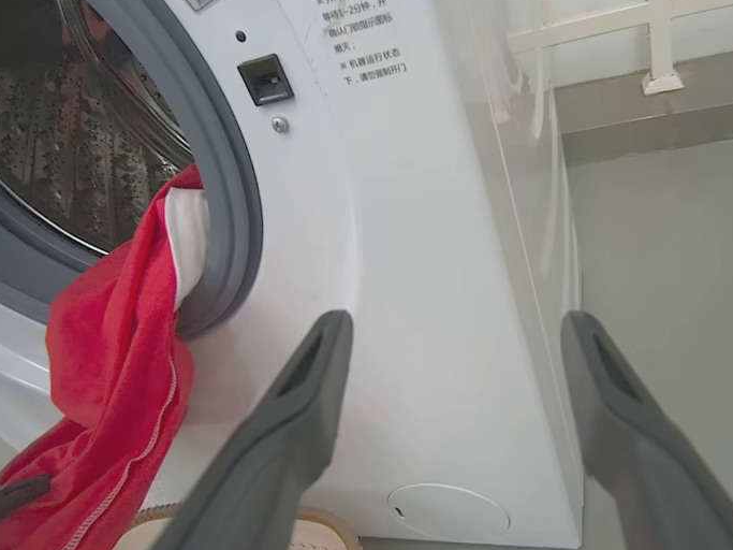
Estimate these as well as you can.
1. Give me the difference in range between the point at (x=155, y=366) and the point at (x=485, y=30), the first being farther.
Relative to the point at (x=485, y=30), the point at (x=155, y=366) is further back by 99 millimetres.
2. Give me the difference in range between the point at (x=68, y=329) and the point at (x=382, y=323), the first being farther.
Relative to the point at (x=382, y=323), the point at (x=68, y=329) is further back by 81 millimetres.
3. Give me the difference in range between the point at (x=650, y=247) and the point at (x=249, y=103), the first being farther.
Relative to the point at (x=249, y=103), the point at (x=650, y=247) is further back by 433 millimetres.
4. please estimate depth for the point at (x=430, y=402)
The camera is separated from the point at (x=430, y=402) by 349 millimetres.
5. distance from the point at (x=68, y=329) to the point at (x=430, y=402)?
The distance of the point at (x=68, y=329) from the point at (x=430, y=402) is about 256 millimetres.
